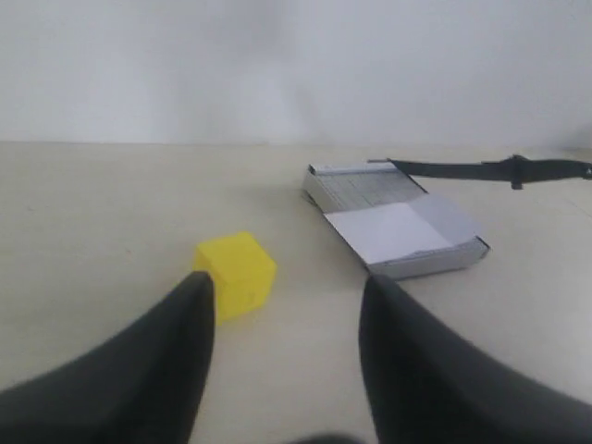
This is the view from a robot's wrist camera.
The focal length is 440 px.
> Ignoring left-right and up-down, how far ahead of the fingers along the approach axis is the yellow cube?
11.0 inches
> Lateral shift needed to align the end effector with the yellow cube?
left: 1.8 inches
